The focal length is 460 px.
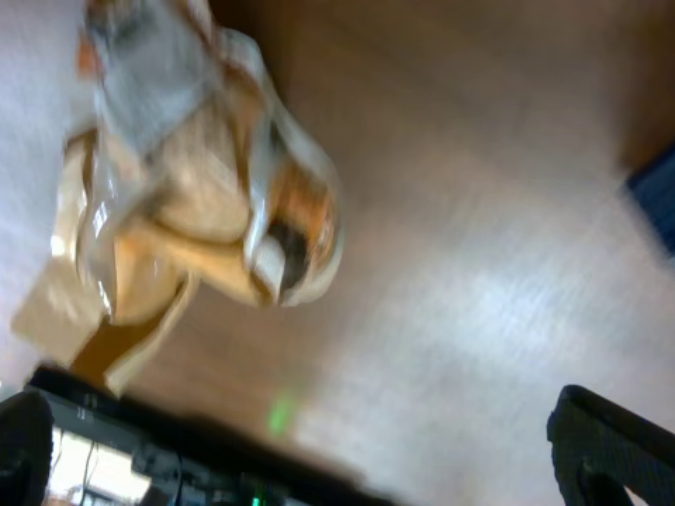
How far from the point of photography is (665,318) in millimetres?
227

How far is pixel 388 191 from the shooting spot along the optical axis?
0.663ft

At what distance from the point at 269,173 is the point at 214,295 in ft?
0.473

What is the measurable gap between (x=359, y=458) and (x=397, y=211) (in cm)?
24.2

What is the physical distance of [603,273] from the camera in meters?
0.215

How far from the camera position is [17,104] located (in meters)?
0.198

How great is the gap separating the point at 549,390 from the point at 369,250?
14.8cm

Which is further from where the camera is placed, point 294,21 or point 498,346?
point 498,346

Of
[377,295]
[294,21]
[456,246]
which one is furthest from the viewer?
[377,295]

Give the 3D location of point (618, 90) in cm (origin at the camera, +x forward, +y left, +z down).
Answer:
(16.3, -9.9, -5.7)

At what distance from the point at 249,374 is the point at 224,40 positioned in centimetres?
22.8

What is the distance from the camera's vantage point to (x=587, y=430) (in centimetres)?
8.3

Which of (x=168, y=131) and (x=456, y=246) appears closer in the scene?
(x=168, y=131)

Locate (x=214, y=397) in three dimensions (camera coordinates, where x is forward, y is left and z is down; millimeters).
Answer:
(334, 91, 107)

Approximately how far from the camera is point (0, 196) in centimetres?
23.4

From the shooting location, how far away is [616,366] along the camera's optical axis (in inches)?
10.02

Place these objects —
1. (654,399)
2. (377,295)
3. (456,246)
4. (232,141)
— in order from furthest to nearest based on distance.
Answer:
(654,399), (377,295), (456,246), (232,141)

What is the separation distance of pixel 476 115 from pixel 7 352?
14.42 inches

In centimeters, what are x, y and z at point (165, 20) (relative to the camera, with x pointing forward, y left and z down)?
(14.4, 5.5, -7.5)

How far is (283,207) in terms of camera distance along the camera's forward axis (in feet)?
0.454

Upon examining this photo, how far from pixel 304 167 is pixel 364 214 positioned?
0.083m

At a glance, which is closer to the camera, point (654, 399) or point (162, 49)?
point (162, 49)

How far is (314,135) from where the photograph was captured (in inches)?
7.46
